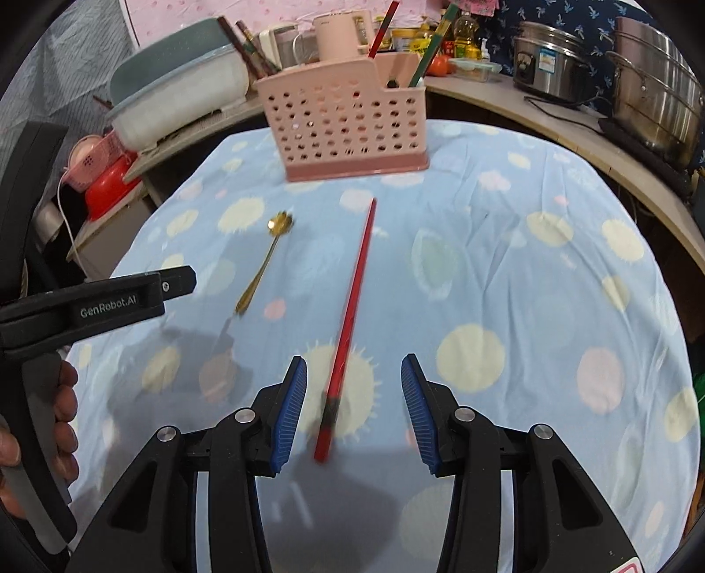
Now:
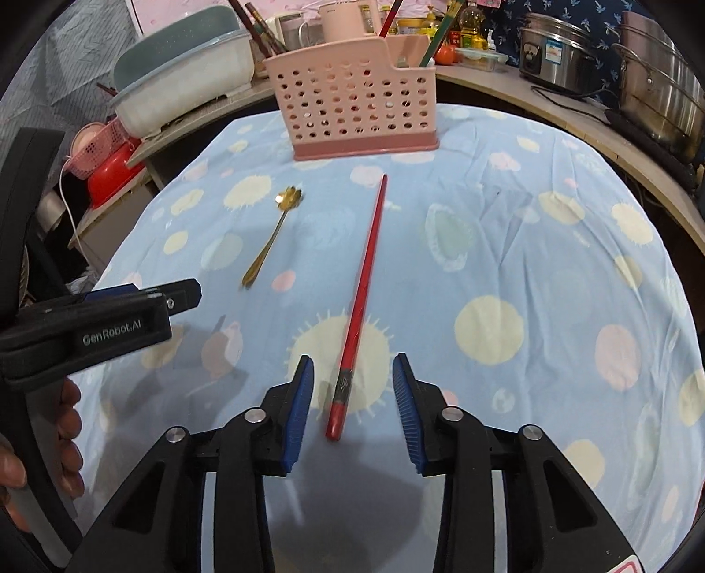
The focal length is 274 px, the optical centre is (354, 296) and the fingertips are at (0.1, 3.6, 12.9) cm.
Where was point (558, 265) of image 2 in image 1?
[543, 289]
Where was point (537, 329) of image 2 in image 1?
[518, 356]
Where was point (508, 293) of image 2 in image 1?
[491, 321]
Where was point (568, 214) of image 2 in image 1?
[556, 235]
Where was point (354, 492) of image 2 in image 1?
[340, 508]
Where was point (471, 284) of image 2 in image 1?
[455, 312]
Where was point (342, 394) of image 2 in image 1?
[329, 419]
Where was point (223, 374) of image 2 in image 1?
[219, 399]
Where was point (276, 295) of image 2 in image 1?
[268, 324]
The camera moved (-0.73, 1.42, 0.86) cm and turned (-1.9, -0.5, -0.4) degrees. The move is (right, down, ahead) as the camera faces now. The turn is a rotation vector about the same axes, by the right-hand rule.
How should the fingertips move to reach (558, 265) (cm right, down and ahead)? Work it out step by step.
In image 1: (543, 289)
Lens distortion: too large to triangulate
Estimated depth: about 16.4 cm
Right of the camera: about 15.4 cm
Down from the camera: about -2.4 cm
From the fingertips = (right, down, depth) - fingertips = (15.4, -2.4, 16.4) - (0.1, 3.6, 12.9) = (15.3, -6.0, 3.5) cm
Between the fingers? no
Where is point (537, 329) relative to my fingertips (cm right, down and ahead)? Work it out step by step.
In image 1: (518, 356)
Lens distortion: too large to triangulate
Estimated depth: about 14.4 cm
Right of the camera: about 11.6 cm
Down from the camera: about 2.1 cm
From the fingertips = (right, down, depth) - fingertips = (11.6, 2.1, 14.4) - (0.1, 3.6, 12.9) = (11.5, -1.5, 1.5) cm
Between the fingers? no
